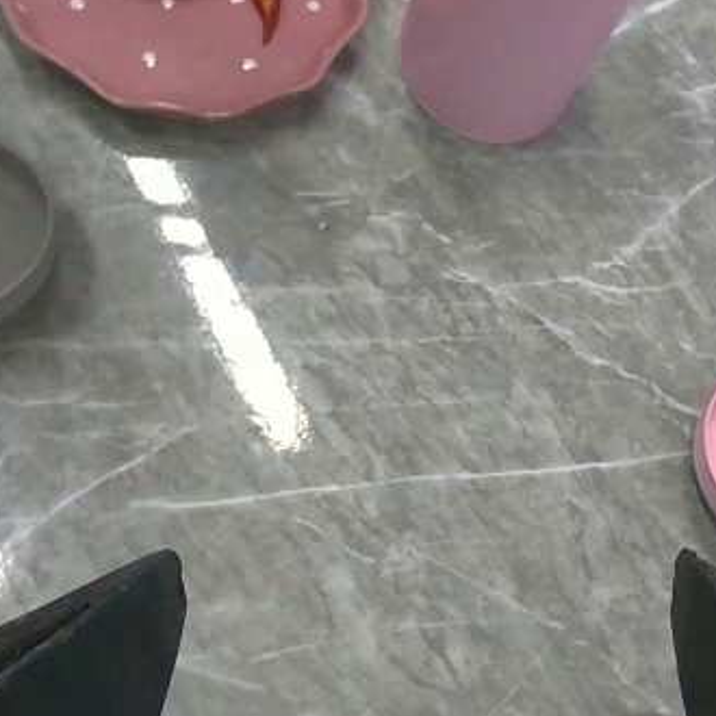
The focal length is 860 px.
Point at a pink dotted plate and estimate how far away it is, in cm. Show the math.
Position in the image: (183, 50)
Endpoints: (18, 35), (352, 35)
Apparent span = 352 − 18 = 334 px
Actual span ≈ 16.3 cm
Depth = focal length × actual span ÷ apparent span = 860 × 16.3 ÷ 334 = 42.0 cm
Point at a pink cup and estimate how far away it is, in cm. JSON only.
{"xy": [506, 29], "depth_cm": 39.5}
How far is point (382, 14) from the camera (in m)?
0.481
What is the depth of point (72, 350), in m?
0.409
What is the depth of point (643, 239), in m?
0.498
